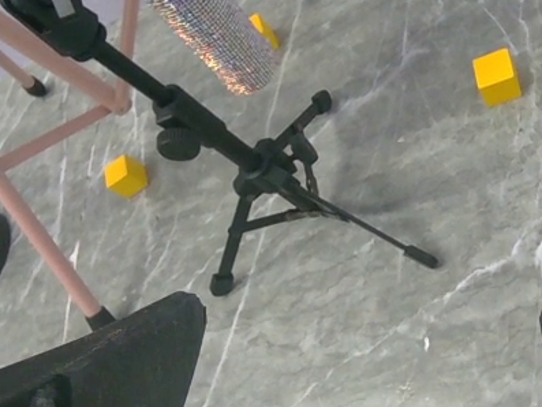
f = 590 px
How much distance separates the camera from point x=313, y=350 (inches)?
Around 16.1 in.
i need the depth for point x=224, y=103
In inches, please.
Around 22.2 in.
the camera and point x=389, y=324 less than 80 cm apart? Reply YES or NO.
YES.
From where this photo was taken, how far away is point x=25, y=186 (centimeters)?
Around 69.4 cm.
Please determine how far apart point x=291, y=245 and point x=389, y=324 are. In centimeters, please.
Around 10.7 cm.
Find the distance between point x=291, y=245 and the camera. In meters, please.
Around 0.455 m.
